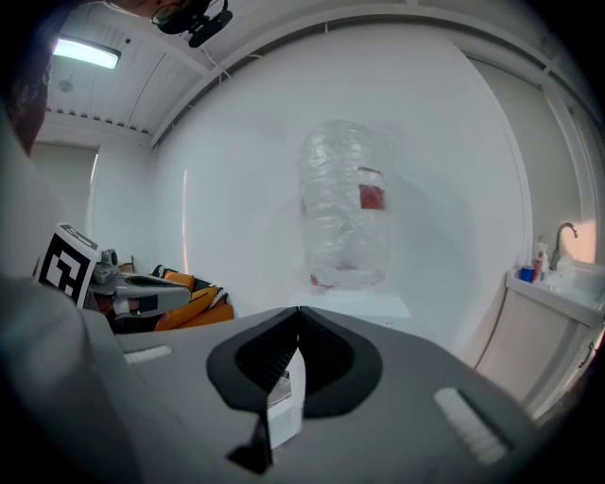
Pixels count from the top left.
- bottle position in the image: (347,218)
